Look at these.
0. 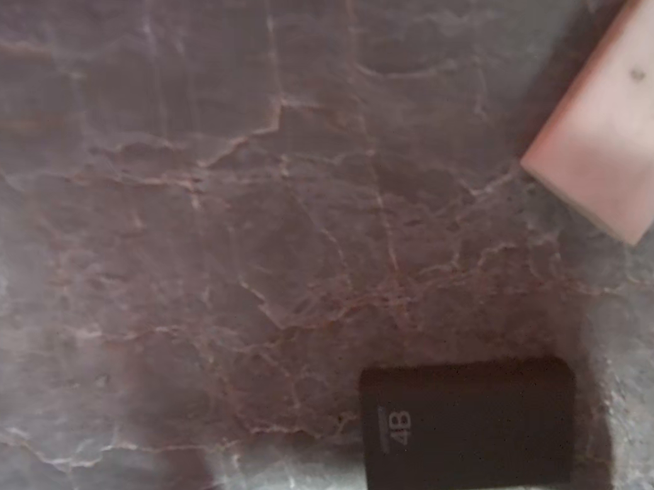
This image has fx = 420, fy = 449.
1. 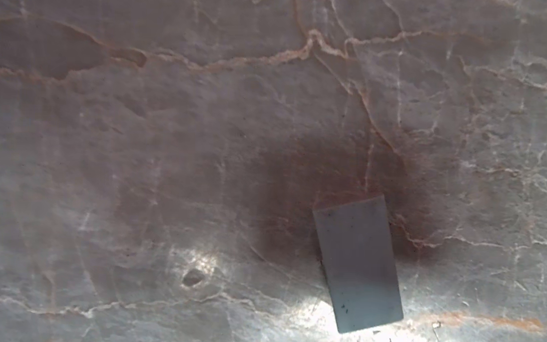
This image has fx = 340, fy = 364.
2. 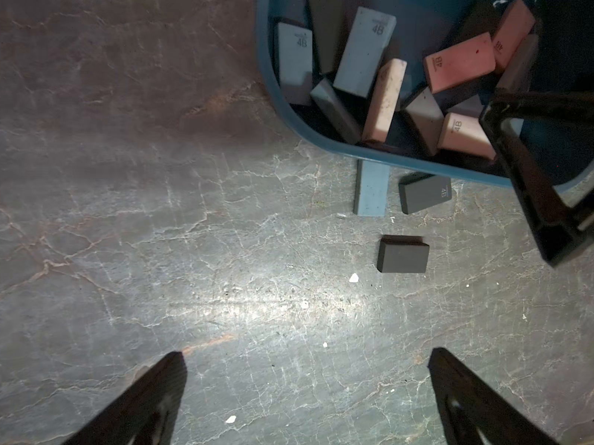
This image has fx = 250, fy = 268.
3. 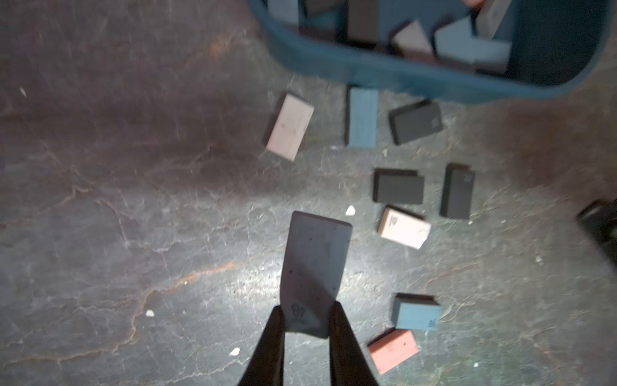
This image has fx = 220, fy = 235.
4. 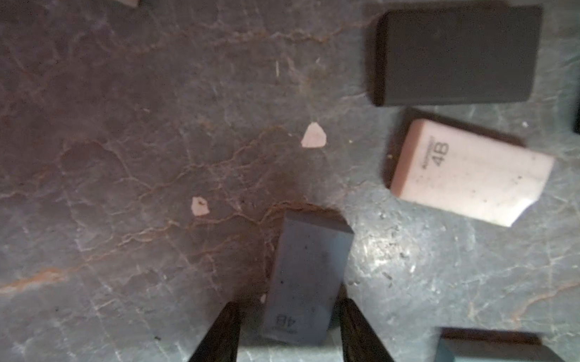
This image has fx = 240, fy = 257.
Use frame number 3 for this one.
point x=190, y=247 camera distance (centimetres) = 18.3
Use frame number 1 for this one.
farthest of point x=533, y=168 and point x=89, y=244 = point x=89, y=244
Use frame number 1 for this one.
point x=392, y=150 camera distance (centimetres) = 11.5
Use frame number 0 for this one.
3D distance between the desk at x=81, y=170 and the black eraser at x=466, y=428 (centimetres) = 8.9
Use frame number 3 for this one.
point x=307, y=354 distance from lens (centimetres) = 20.6
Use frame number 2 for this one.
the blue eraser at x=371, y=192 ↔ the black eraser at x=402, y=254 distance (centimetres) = 6.1
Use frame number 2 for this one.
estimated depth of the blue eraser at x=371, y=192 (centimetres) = 19.8
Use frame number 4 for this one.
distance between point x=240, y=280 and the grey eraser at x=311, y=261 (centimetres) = 3.2
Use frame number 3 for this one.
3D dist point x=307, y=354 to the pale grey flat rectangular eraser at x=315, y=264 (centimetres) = 17.0
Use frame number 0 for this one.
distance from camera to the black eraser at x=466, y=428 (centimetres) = 8.0
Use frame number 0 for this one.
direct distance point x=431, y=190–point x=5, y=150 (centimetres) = 8.1
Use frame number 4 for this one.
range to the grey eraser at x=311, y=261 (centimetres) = 8.2
